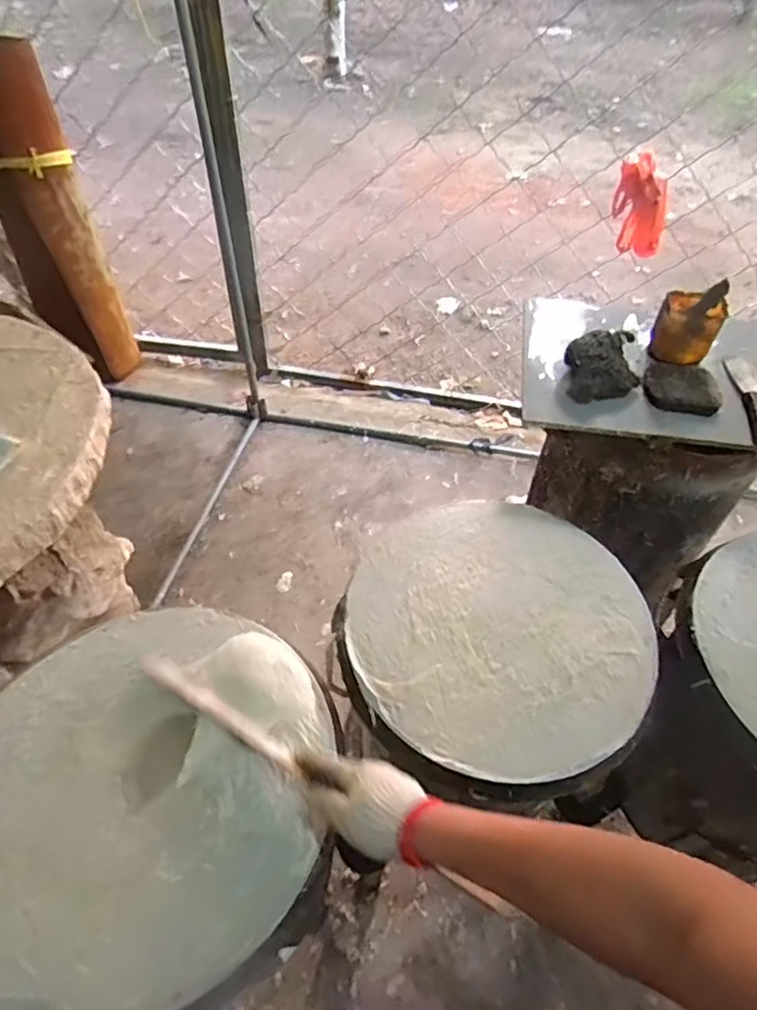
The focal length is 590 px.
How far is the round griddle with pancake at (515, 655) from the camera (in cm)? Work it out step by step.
Opposite edges: (337, 655), (659, 655)
Real size ≈ 41.4 cm
Size in pixels = 659 − 337 = 322 px
Depth = focal length × real size ÷ size in pixels = 590 × 41.4 ÷ 322 = 75.9 cm
